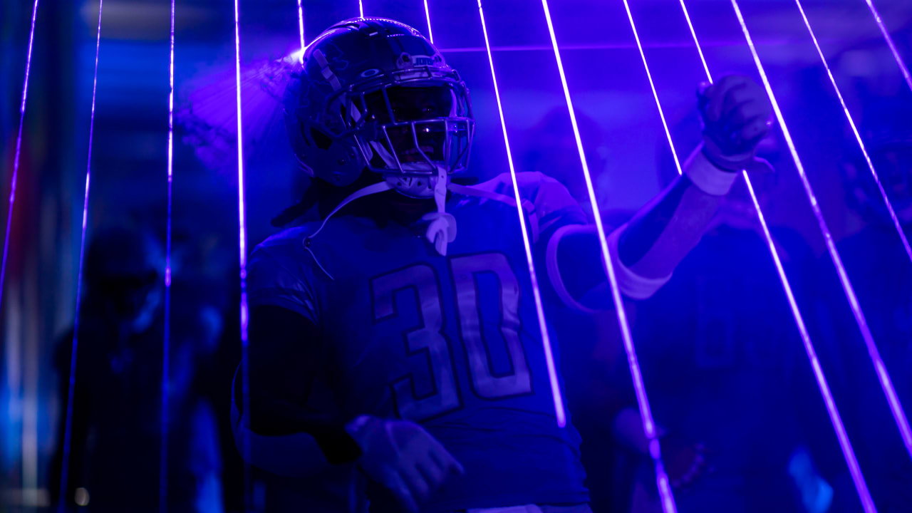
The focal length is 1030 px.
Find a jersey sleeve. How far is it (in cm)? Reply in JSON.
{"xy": [282, 281], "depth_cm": 170.1}
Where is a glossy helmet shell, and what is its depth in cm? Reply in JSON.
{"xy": [358, 120], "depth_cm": 177.7}
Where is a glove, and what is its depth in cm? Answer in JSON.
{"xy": [402, 458], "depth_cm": 154.8}
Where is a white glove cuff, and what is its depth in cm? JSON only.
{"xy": [707, 174], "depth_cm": 163.8}
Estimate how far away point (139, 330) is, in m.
2.122
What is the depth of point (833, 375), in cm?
213.2
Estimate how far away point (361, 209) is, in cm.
183.0
